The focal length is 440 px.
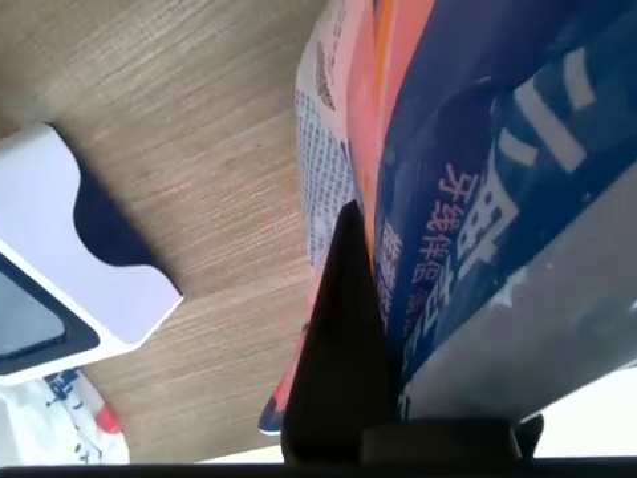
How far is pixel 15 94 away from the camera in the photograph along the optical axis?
0.614ft

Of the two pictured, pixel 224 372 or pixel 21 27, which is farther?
pixel 224 372

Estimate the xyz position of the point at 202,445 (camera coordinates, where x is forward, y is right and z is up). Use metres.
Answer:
(0.289, -0.076, -0.136)

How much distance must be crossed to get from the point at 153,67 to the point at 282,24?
2.12 inches

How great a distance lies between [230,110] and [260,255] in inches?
2.59

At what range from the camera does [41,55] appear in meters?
0.175

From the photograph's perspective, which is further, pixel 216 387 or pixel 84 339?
pixel 216 387

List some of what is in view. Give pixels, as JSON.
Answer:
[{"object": "packet", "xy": [450, 199]}]

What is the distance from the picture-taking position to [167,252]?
213 mm

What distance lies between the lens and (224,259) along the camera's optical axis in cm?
20.7

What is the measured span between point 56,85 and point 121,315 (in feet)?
0.329

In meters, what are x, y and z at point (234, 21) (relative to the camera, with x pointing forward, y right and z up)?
(0.153, -0.029, 0.076)

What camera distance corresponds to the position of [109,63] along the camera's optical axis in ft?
0.559

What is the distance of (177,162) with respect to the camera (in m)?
0.186

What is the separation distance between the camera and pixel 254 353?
23.5 cm

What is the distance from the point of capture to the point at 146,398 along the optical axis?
27.7 cm

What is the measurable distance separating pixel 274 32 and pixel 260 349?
0.507 feet
